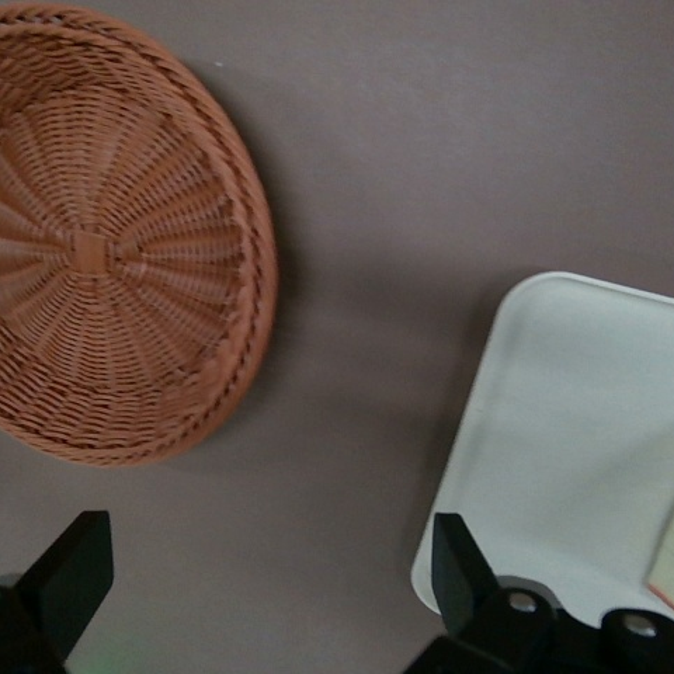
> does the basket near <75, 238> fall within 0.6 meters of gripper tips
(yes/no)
Yes
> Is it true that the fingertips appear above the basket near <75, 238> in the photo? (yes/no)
No
